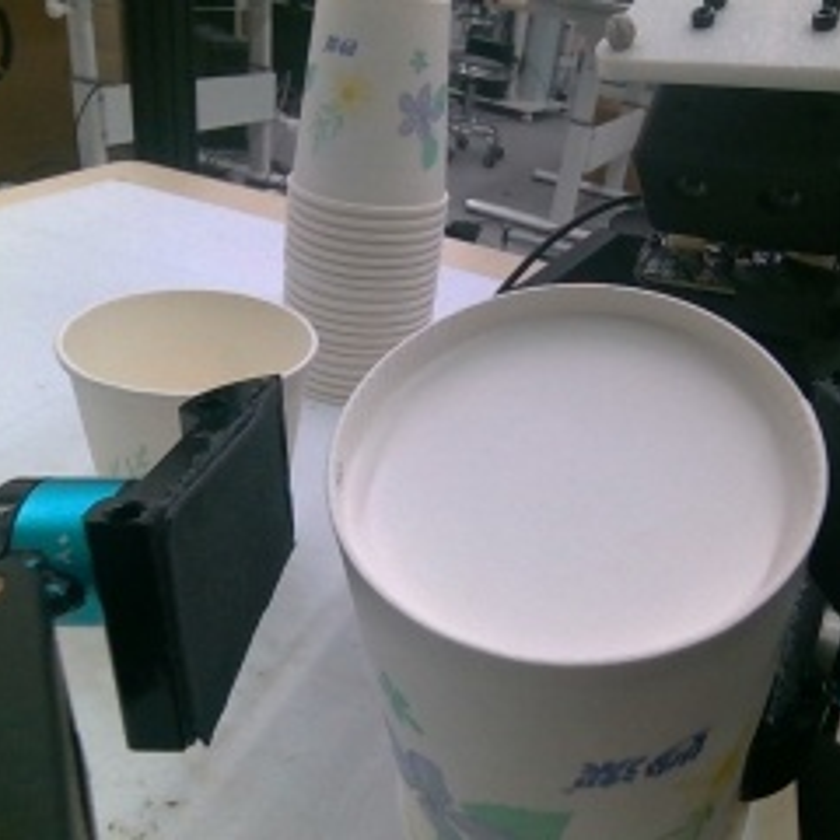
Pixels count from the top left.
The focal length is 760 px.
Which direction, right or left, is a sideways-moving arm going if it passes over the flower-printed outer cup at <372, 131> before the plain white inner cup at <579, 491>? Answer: right
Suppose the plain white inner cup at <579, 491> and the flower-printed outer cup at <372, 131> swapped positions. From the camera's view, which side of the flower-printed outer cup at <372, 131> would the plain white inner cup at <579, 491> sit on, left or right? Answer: left
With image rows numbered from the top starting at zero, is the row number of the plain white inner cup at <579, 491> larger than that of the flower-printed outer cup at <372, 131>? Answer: yes
